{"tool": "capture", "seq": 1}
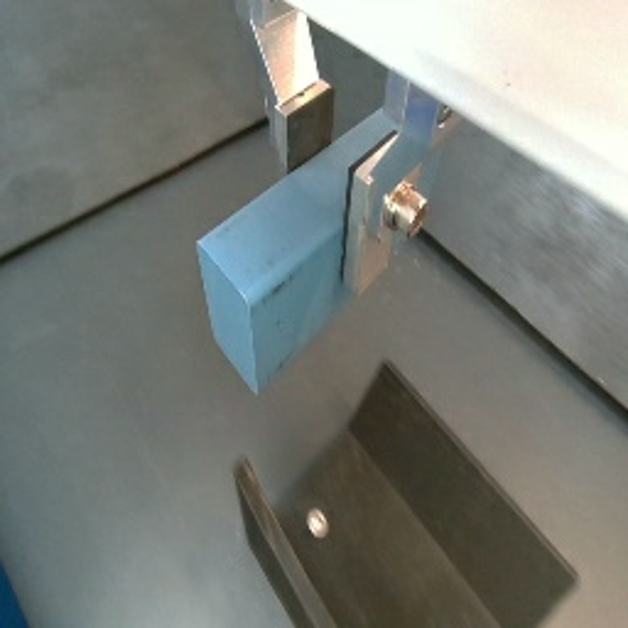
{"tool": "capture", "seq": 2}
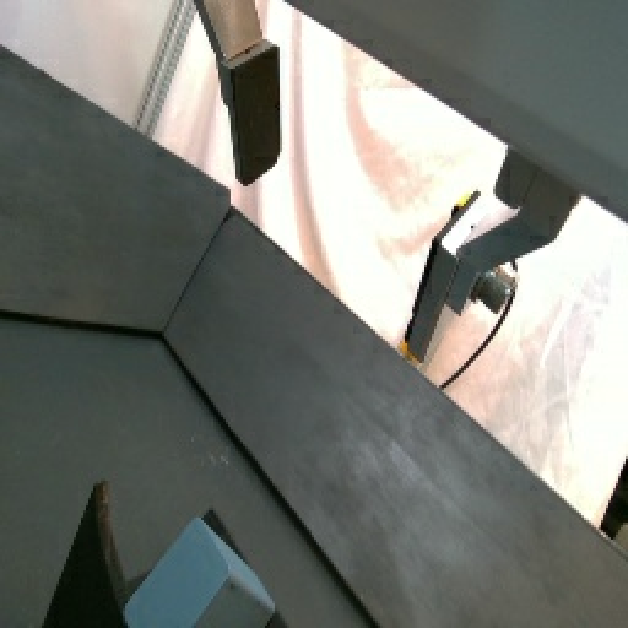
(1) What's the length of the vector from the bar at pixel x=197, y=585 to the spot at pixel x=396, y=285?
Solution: roughly 499 mm
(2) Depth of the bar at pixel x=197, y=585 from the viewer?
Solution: roughly 158 mm
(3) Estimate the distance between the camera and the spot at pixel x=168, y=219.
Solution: roughly 535 mm
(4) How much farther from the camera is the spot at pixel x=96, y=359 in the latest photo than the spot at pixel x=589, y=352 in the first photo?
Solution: 139 mm
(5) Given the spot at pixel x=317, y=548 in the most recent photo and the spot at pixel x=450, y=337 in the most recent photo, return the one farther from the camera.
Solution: the spot at pixel x=450, y=337 in the most recent photo
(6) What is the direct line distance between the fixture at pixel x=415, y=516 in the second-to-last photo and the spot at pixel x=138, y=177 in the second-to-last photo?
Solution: roughly 306 mm
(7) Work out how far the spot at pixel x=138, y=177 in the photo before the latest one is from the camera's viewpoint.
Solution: roughly 344 mm
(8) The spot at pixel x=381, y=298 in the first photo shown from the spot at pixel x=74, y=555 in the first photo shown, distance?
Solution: roughly 233 mm
